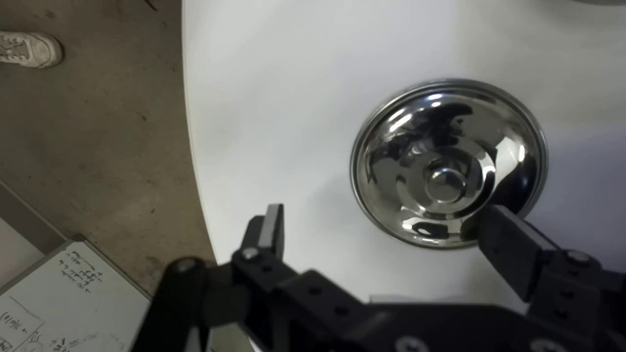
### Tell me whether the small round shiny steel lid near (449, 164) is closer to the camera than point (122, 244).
yep

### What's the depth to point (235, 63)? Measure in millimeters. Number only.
198

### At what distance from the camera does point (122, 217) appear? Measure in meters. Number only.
1.340

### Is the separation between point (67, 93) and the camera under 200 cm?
yep

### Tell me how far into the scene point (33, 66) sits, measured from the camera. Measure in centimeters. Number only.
109.6

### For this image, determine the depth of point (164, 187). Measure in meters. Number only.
1.237

